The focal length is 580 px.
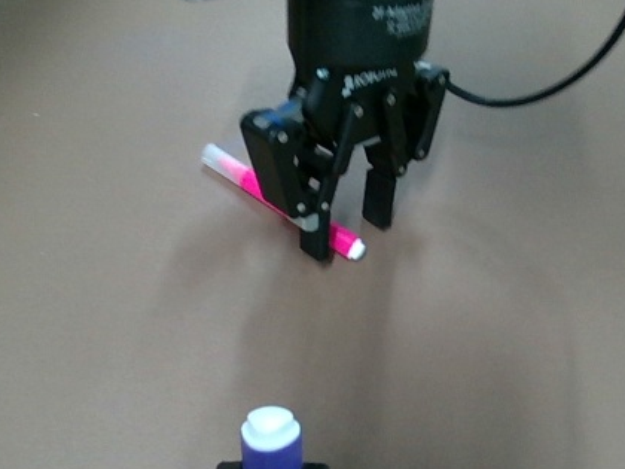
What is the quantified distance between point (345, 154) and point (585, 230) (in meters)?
0.22

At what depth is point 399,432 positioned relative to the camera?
1.045ft

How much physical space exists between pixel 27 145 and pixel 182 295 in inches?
6.46

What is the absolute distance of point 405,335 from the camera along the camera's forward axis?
1.162 ft

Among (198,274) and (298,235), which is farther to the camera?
(298,235)

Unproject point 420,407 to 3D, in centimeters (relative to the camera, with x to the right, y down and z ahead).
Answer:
(6.3, 10.0, 32.8)

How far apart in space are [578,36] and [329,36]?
368 mm

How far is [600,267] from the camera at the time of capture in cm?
39.9

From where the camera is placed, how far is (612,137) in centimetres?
47.6

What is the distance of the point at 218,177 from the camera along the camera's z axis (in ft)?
1.33

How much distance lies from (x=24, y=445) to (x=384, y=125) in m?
0.26

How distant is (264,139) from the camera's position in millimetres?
285

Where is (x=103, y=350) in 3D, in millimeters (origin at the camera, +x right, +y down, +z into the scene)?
(-121, 67, 327)

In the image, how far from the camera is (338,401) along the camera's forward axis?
1.068ft

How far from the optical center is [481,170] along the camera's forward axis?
0.44 meters

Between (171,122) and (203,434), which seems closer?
(203,434)

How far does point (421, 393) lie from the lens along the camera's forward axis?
13.13 inches

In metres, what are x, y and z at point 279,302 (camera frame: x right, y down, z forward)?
(-0.021, 0.043, 0.357)

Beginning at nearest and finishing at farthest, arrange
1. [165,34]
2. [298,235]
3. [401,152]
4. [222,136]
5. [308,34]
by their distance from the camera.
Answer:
[308,34] → [401,152] → [298,235] → [222,136] → [165,34]

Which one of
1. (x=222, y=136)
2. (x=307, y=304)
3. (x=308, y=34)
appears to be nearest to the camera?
(x=308, y=34)

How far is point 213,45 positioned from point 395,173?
0.23 meters

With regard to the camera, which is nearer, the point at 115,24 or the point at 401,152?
the point at 401,152

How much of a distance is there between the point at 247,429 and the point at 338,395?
18.9 centimetres
